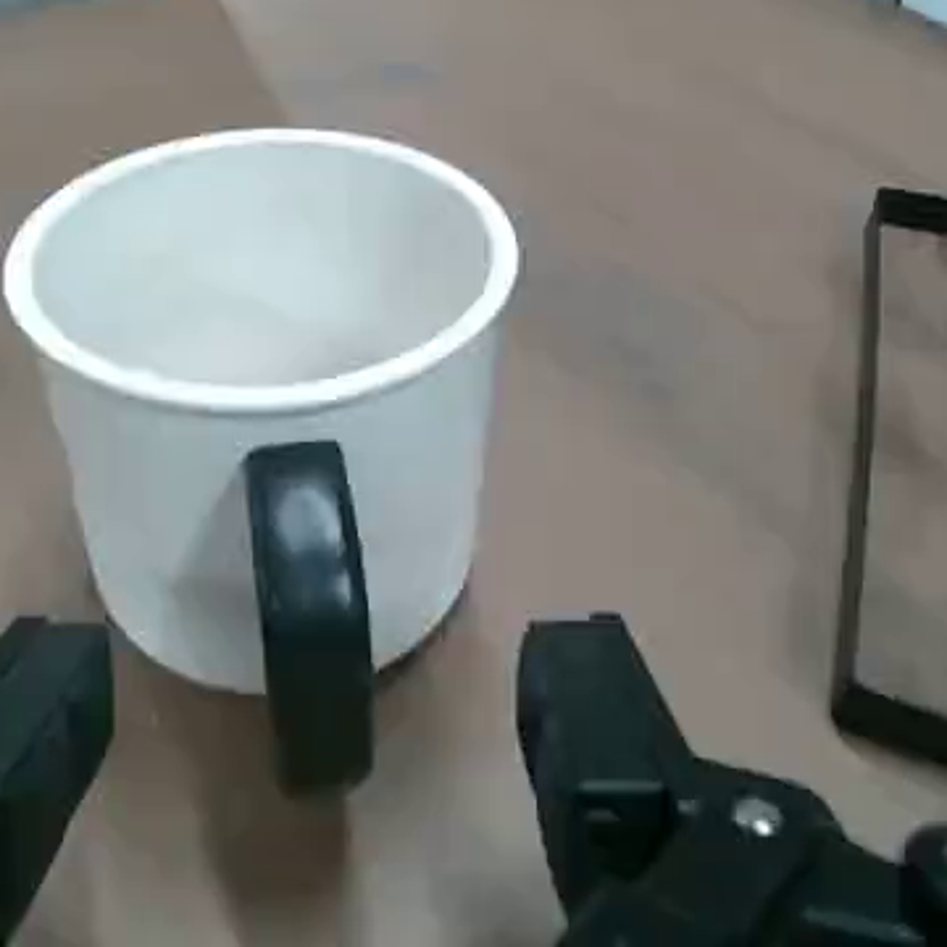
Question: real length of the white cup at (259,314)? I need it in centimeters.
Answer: Around 11.8 cm long.

